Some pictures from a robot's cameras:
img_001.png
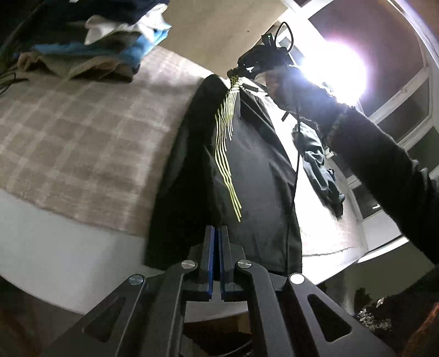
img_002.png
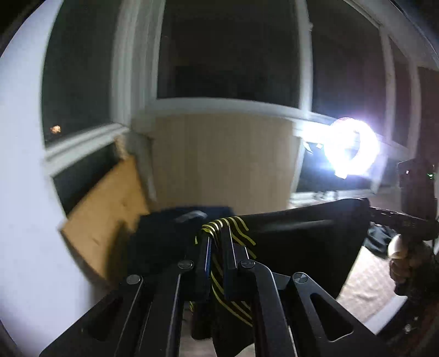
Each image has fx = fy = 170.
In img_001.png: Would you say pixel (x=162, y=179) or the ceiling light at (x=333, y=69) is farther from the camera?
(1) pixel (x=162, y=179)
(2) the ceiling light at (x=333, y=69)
(2)
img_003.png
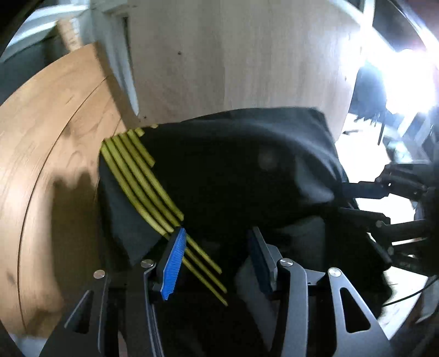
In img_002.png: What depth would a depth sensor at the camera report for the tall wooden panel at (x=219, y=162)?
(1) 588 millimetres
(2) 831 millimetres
(1)
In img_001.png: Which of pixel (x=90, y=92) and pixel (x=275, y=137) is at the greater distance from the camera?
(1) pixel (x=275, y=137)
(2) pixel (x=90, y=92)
(1)
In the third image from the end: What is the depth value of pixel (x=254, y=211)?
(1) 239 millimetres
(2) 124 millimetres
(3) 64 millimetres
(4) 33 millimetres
(1)
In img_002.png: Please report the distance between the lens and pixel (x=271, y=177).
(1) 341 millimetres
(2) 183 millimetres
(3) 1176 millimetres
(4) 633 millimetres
(4)
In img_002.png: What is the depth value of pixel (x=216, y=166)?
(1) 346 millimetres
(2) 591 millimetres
(2)
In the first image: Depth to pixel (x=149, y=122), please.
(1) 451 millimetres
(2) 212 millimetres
(2)
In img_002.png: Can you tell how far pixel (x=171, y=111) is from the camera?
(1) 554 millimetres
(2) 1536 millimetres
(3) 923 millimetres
(1)
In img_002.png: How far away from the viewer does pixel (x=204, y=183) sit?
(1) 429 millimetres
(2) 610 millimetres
(2)
